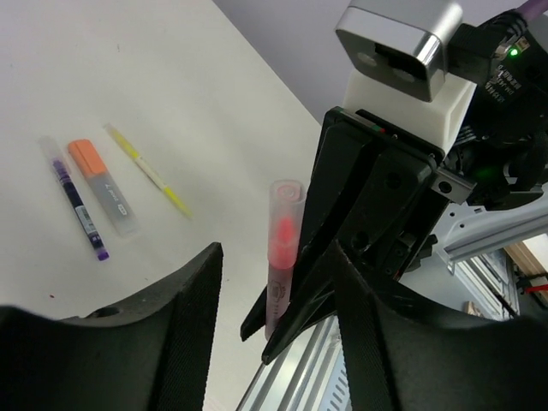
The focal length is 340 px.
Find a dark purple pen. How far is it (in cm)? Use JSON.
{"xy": [48, 145], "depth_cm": 34.5}
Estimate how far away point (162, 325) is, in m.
0.074
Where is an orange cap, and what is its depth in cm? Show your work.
Pixel: (88, 160)
Edge pixels: (77, 164), (96, 152)
Size in the image = sqrt((96 - 77)**2 + (164 - 152)**2) = 22 px
Physical size ~ 2.2 cm
Distance = focal length * physical size / size in the image = 340 * 2.2 / 22 = 34.0 cm
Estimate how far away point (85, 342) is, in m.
0.046
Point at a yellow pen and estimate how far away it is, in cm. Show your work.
Pixel: (111, 130)
Edge pixels: (106, 124), (190, 217)
Size in the image = sqrt((190 - 106)**2 + (217 - 124)**2) = 125 px
Physical size ~ 14.8 cm
Distance = focal length * physical size / size in the image = 340 * 14.8 / 125 = 40.3 cm
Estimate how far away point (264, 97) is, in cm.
62.5
